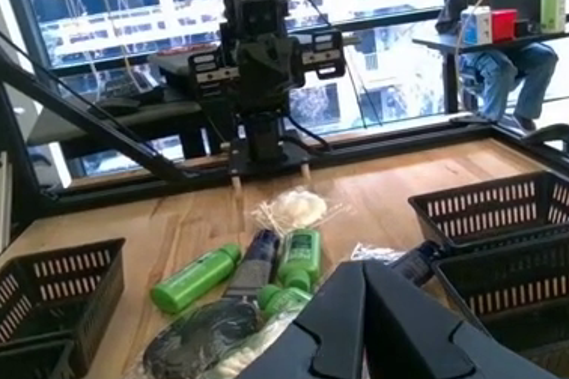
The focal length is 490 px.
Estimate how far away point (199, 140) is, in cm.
113.9
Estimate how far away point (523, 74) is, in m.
2.96
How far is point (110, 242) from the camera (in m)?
0.48
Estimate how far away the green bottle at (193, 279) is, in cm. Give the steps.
True size ≈ 10.0 cm
Edges: (158, 306), (239, 247)
Size in pixels = √((239 - 158)² + (306 - 247)²) = 100 px
Depth = focal length · true size / size in pixels = 490 · 10.0 / 100 = 49.0 cm
